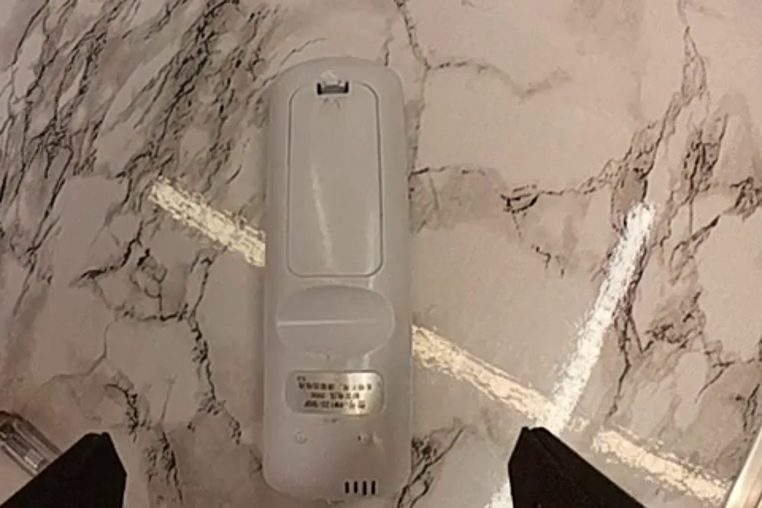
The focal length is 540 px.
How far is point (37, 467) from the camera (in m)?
0.165
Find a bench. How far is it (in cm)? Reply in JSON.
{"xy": [619, 35], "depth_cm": 18.4}
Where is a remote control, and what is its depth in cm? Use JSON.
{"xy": [332, 272], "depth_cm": 15.7}
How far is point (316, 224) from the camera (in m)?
0.162
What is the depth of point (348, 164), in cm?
16.6
